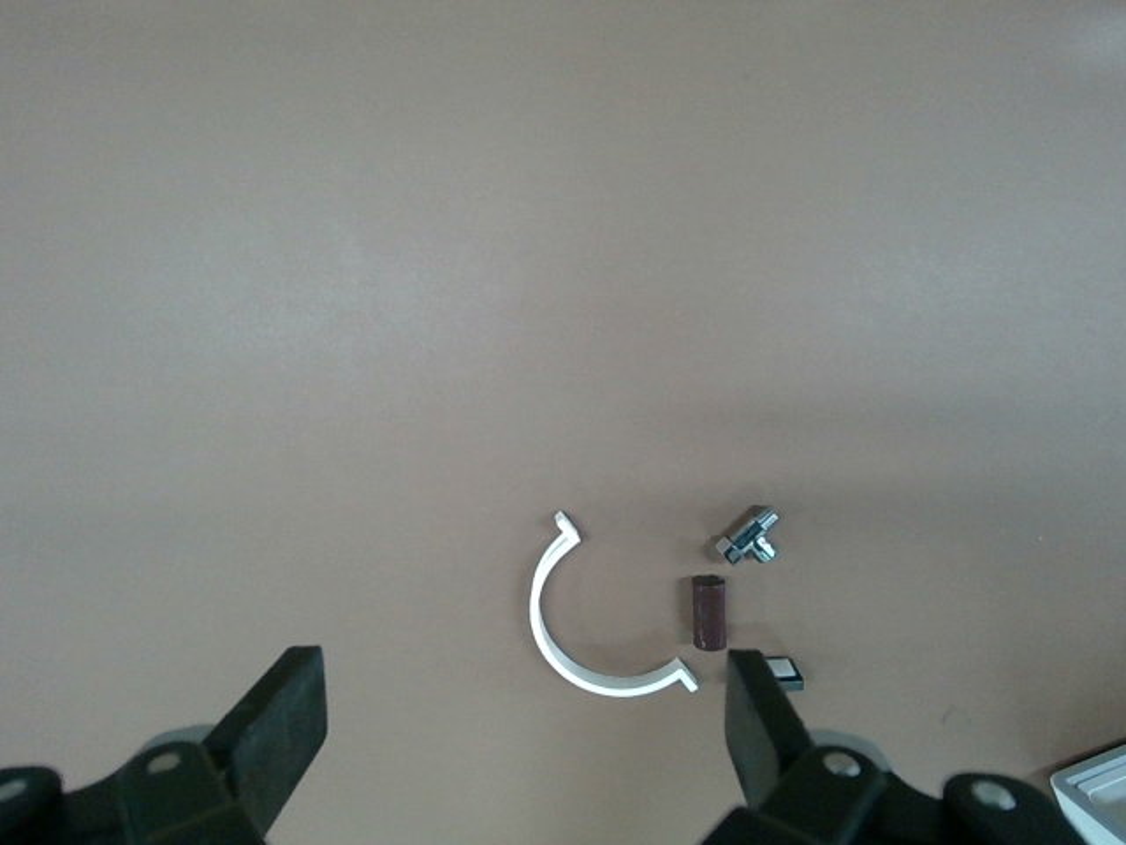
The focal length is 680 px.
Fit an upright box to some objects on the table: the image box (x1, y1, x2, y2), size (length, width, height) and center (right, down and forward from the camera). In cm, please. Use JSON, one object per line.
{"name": "white curved plastic handle", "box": [530, 511, 698, 697], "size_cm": [19.8, 9.4, 2.0], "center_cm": [2.4, 18.4, 61.0]}

